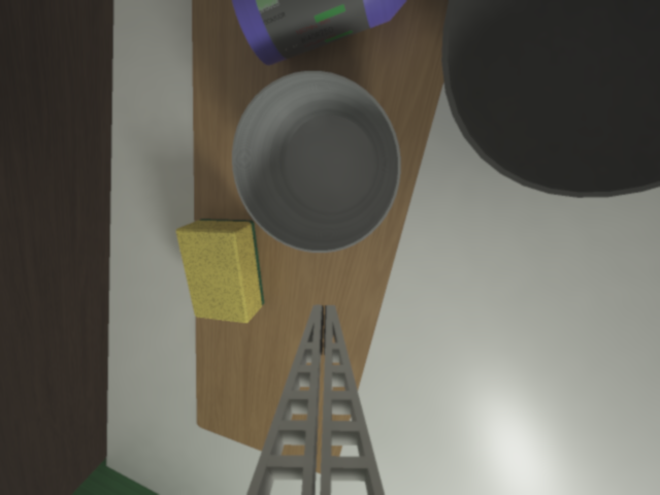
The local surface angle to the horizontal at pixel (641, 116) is 48 degrees.
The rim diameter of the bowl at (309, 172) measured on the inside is 117 mm.
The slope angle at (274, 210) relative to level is 69 degrees.
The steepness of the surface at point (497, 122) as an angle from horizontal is 42 degrees.
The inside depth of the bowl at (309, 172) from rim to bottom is 49 mm.
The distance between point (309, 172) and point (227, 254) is 104 mm.
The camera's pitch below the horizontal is 65 degrees.
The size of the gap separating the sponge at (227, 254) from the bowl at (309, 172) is 37 mm.
